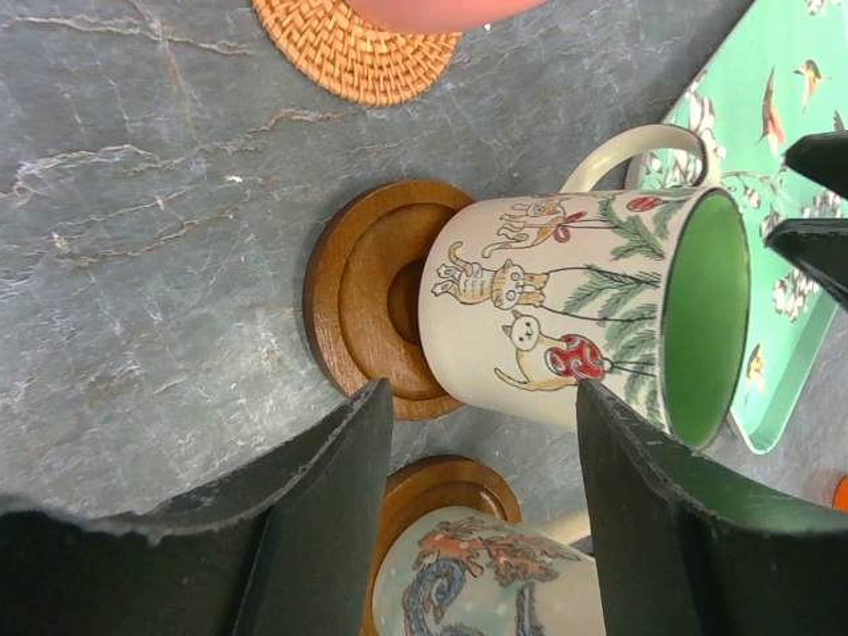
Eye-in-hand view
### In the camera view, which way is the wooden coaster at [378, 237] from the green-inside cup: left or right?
Left.

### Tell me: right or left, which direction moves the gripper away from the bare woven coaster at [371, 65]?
Right.

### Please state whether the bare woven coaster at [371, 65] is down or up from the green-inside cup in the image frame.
Up.

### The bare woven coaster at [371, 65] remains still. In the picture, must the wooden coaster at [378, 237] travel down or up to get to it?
Up.

